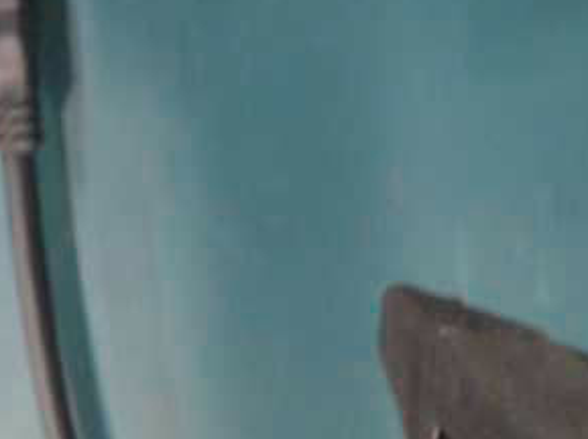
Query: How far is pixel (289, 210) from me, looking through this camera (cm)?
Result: Maybe 21.9 cm.
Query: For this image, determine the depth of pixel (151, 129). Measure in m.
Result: The depth is 0.215 m.
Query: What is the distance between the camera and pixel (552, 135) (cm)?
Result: Estimated at 21.6 cm.
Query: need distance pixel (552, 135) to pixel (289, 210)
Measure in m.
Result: That's roughly 0.043 m.
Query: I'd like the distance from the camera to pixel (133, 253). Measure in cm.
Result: Looks like 22.1 cm.
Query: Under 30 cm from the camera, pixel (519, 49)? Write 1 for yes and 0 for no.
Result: 1
